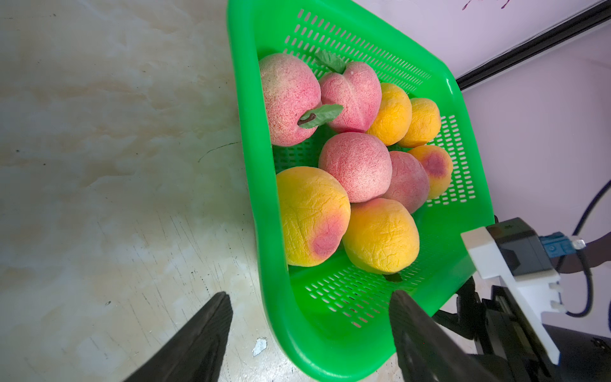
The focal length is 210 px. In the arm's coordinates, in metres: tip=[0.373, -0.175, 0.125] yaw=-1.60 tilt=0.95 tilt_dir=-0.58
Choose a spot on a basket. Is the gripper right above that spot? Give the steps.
Basket: pixel (325, 303)
Going straight down, the gripper lands at: (290, 299)
Error right in the image ≈ 0.057 m
Error up in the image ≈ -0.013 m
Image right, in the arm's axes = (cos(yaw), sin(yaw)) = (cos(-1.60), sin(-1.60)) = (-0.029, -1.000)
Image up, in the arm's axes = (-sin(yaw), cos(yaw)) = (1.000, -0.029)
Move = error right * image right + error up * image up = 0.057 * (-0.029, -1.000) + (-0.013) * (1.000, -0.029) = (-0.015, -0.057) m
Target = tip + move = (0.373, -0.175) + (-0.015, -0.057) = (0.358, -0.232) m
Length of the move = sqrt((-0.015)^2 + (-0.057)^2) = 0.059 m
Lined up (within 0.02 m)? 0.059 >= 0.02, so no
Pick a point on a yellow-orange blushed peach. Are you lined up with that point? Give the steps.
Yellow-orange blushed peach: pixel (315, 204)
Going straight down, the gripper lands at: (290, 299)
Error right in the image ≈ 0.028 m
Error up in the image ≈ 0.051 m
Image right, in the arm's axes = (cos(yaw), sin(yaw)) = (cos(-1.60), sin(-1.60)) = (-0.029, -1.000)
Image up, in the arm's axes = (-sin(yaw), cos(yaw)) = (1.000, -0.029)
Move = error right * image right + error up * image up = 0.028 * (-0.029, -1.000) + 0.051 * (1.000, -0.029) = (0.050, -0.029) m
Target = tip + move = (0.373, -0.175) + (0.050, -0.029) = (0.423, -0.204) m
Length of the move = sqrt(0.050^2 + (-0.029)^2) = 0.058 m
Lined up (within 0.02 m)? 0.058 >= 0.02, so no
